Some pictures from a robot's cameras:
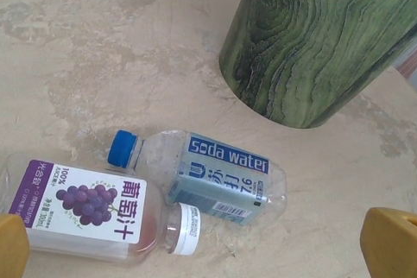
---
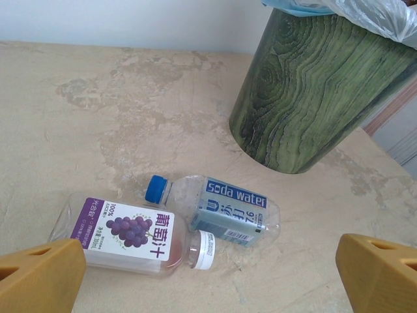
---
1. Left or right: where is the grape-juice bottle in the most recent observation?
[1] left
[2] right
1
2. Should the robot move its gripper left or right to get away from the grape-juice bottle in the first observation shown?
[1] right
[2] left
1
